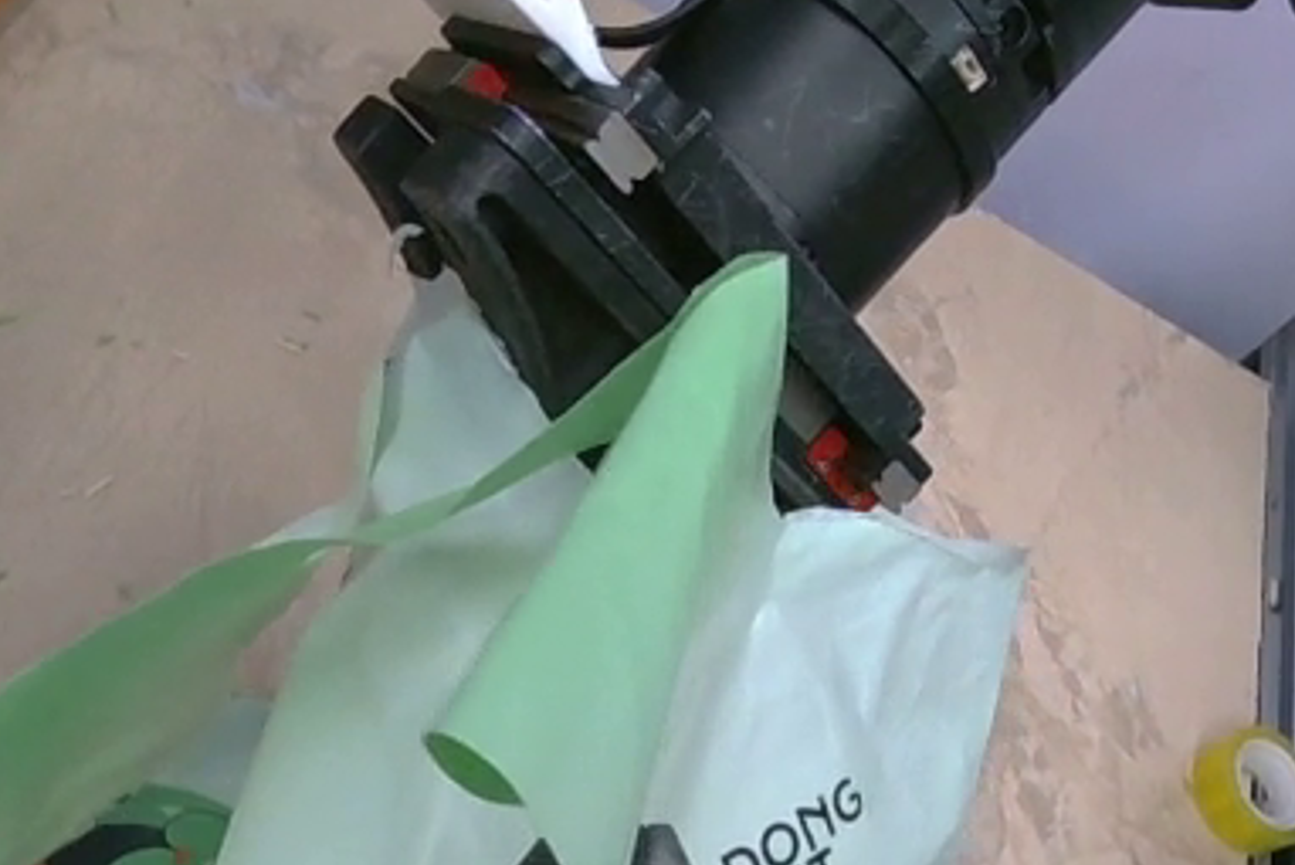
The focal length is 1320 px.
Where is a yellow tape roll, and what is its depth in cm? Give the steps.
Pixel: (1256, 792)
Endpoints: (1227, 738), (1283, 851)
Span in pixels = √((1283 - 1227)² + (851 - 738)²) = 126 px
Real span ≈ 4.6 cm
Distance = focal length · real span / span in pixels = 1320 · 4.6 / 126 = 48.2 cm
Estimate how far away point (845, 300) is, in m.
0.23
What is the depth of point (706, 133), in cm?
19.7
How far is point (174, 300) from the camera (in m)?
0.41
